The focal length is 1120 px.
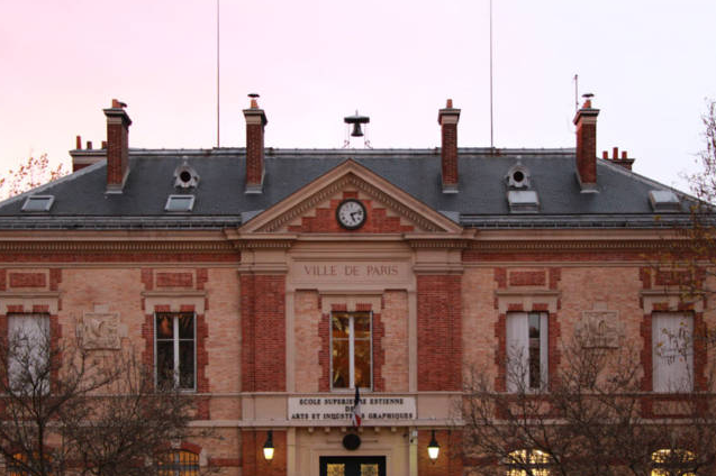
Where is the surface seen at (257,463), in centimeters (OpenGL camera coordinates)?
(-262, -591, -2932)

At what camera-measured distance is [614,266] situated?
3051 cm

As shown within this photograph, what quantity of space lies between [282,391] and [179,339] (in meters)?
3.18

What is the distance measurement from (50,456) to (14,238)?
9.45 metres

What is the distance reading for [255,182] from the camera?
3248cm

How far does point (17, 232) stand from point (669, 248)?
17379mm

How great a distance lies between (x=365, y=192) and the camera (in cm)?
3023

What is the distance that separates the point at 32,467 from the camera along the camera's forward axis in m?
21.8

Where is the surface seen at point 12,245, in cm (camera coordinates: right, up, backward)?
(-931, -20, -3021)

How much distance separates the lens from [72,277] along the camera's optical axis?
99.6 ft

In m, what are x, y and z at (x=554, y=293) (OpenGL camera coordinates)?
(5.33, -1.51, -30.36)

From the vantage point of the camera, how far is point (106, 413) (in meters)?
26.7

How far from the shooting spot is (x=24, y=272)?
99.5ft

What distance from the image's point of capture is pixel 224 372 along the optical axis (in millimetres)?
30080

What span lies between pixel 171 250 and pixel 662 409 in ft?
45.2

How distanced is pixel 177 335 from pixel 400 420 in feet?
21.2

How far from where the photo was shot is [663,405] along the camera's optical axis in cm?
2969

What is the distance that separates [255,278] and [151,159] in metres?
6.32
